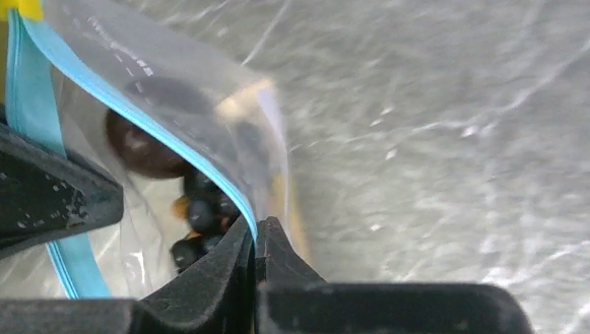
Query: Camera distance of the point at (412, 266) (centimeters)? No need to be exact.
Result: 40
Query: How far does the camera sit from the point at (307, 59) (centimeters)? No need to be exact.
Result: 40
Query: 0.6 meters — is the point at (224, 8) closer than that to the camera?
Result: yes
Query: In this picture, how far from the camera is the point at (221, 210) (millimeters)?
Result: 339
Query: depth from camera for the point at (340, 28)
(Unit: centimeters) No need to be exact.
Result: 41
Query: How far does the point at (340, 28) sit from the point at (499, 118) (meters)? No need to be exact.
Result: 0.17
